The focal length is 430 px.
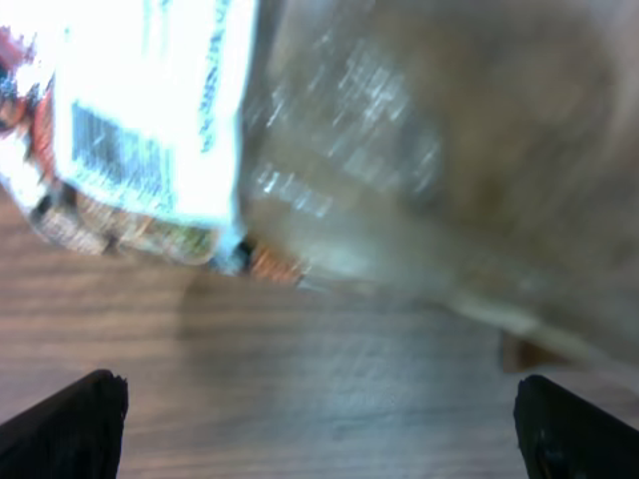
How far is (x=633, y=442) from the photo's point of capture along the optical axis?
6.3cm

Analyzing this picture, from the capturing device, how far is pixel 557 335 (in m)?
0.098

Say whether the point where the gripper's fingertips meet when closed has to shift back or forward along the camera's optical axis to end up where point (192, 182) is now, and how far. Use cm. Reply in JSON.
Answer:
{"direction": "back", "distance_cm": 1.7}

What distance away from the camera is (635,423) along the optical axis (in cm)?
10.0

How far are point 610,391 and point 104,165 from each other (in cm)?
12.0

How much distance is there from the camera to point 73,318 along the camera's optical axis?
0.421 ft

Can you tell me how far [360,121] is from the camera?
9.2 cm

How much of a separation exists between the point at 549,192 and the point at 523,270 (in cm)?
1.8

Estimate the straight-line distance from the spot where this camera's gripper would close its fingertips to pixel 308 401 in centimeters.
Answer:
2.7

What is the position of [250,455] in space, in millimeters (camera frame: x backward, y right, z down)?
(-131, -21, 65)

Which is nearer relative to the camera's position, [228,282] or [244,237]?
[244,237]

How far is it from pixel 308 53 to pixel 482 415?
9.6 cm

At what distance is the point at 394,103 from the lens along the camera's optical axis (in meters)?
0.090

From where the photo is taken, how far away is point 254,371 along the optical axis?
0.394 ft

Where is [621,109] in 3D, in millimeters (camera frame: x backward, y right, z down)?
(-81, 58, -25)

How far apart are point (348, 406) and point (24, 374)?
0.106 metres

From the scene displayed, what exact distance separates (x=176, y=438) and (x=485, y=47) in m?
0.136

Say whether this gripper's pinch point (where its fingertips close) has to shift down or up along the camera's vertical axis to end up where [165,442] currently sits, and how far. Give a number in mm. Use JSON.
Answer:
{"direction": "down", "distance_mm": 30}

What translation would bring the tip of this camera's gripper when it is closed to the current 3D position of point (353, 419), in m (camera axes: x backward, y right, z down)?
(-0.023, 0.007, 0.015)

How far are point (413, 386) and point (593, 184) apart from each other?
6.3 centimetres

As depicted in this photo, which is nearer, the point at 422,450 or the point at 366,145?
the point at 366,145

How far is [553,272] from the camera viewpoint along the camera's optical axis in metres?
0.093

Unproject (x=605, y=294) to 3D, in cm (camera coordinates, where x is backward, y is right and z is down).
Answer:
(-9.3, 6.3, 1.2)

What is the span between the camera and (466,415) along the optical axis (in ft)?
0.361

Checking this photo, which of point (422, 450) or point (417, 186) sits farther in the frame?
point (422, 450)
